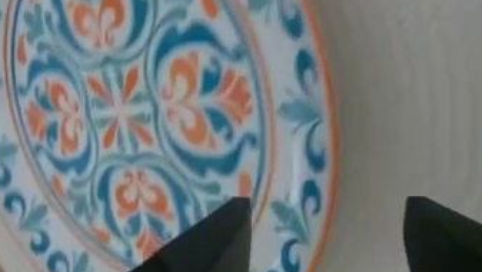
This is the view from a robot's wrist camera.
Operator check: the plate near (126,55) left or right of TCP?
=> Left.
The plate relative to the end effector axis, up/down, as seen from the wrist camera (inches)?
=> Up: 0.9 inches.
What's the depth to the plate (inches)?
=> 6.9 inches.
